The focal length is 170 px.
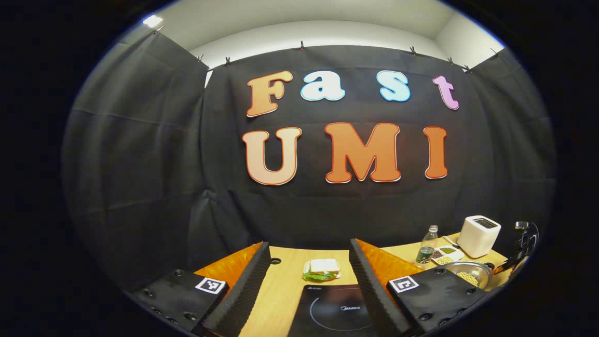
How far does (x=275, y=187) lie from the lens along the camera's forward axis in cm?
82.3

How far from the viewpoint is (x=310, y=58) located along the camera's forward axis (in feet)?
2.651

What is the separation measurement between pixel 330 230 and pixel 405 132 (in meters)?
0.669

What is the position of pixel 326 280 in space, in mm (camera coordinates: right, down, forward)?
(89, 445, 451)

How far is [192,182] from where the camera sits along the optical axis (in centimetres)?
74.0

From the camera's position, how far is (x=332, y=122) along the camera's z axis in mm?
766

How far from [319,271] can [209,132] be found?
38.11 inches

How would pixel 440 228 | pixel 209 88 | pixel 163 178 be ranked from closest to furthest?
pixel 163 178 → pixel 440 228 → pixel 209 88

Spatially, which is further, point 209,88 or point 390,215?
point 209,88

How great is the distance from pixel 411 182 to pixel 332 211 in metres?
0.433

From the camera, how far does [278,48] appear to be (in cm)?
88.1

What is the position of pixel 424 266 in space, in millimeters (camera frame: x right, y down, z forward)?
(426, 384, 345)

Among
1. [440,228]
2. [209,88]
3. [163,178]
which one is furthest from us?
[209,88]

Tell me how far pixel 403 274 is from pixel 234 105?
42.58 inches

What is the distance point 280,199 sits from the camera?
818 millimetres

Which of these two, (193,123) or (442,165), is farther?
(193,123)

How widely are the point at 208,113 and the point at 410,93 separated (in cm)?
119.4

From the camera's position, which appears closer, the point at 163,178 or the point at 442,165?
the point at 163,178

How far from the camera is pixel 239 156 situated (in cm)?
87.9

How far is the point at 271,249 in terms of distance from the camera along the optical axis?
2.353 ft

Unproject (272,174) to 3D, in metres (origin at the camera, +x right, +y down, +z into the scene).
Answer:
(-0.138, 0.033, 0.827)

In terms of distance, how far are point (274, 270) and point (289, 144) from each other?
2.128 ft

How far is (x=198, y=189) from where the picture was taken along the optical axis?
2.557 feet
